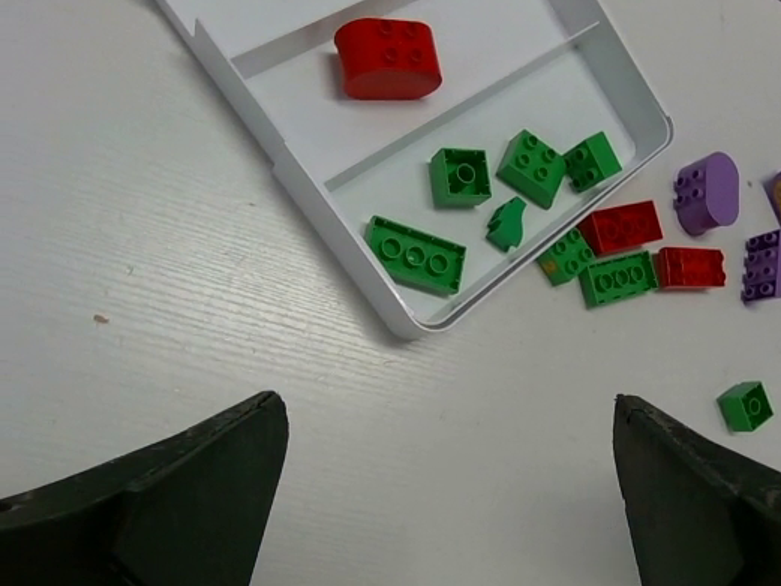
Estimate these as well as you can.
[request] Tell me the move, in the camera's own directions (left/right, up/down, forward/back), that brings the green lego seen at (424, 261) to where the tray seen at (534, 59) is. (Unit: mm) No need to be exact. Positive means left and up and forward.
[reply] -74, +147, +38
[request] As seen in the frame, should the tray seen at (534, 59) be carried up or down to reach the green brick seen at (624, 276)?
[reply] down
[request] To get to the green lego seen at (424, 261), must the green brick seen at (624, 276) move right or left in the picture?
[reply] left
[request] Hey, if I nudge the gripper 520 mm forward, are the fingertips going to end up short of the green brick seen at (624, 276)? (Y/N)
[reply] N
